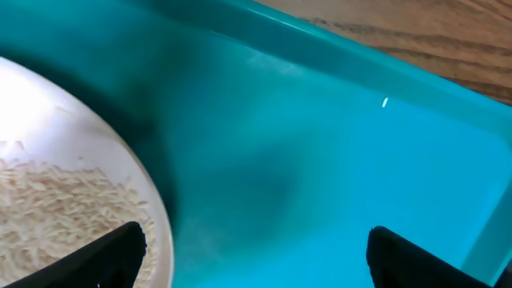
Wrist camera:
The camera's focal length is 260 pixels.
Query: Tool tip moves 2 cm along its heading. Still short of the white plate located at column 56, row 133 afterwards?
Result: yes
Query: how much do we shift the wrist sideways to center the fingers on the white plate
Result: left by 9.0 cm
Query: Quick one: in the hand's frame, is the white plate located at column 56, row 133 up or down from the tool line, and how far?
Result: up by 2.5 cm
